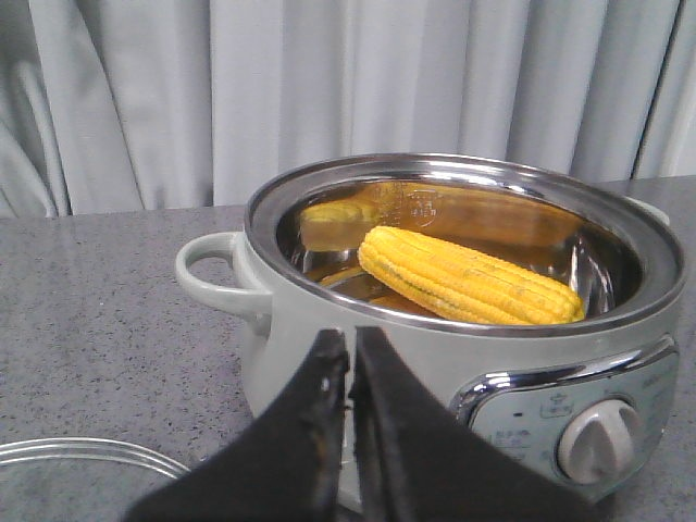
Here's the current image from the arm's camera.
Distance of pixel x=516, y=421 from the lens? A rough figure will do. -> 0.22 m
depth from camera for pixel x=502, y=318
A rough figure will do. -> 0.32 m
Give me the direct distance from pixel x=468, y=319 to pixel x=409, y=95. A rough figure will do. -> 0.39 m
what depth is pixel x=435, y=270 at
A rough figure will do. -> 0.36 m
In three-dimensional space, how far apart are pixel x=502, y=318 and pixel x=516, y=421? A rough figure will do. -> 0.11 m
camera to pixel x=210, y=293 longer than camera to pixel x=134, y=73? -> No
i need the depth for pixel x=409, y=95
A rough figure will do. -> 0.66 m
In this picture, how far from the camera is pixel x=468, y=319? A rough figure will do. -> 0.34 m
